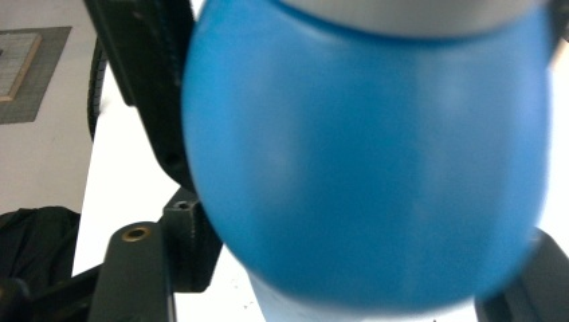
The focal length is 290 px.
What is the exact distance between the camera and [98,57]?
1.009ft

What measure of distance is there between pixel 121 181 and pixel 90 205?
0.03 metres

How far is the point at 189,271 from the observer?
0.237ft

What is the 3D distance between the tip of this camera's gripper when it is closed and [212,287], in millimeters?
140

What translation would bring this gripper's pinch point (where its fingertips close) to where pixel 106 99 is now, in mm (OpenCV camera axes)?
(-195, -70, 192)

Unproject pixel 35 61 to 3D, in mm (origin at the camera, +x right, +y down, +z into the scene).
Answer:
(-1117, -448, 1303)

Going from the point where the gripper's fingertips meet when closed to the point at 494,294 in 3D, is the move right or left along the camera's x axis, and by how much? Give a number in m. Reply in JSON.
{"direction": "right", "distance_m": 0.037}

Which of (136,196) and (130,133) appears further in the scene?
(130,133)

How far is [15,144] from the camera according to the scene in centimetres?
106.8

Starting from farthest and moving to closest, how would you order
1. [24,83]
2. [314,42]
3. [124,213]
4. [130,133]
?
[24,83], [130,133], [124,213], [314,42]

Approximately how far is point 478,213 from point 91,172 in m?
0.29

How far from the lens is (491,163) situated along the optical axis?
5.2cm

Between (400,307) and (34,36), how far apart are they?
6.112 feet

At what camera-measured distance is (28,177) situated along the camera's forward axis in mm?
998

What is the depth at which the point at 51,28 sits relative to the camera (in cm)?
143.0

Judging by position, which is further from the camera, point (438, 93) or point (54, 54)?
point (54, 54)

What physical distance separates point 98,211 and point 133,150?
0.06 m

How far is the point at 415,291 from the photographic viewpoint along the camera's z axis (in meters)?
0.06

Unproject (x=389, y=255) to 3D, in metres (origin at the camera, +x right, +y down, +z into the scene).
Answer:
(0.021, 0.019, 0.058)

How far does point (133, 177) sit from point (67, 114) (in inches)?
45.69

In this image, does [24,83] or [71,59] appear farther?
[71,59]

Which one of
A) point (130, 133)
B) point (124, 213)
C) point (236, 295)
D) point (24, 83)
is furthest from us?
point (24, 83)

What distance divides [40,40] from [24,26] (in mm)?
165

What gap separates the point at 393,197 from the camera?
0.05m

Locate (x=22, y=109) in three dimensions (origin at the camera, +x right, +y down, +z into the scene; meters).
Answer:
(-1.043, -0.204, 1.153)

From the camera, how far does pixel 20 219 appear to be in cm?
34.4

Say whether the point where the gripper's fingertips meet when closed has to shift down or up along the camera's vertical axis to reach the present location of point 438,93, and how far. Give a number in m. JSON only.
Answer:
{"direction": "up", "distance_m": 0.018}
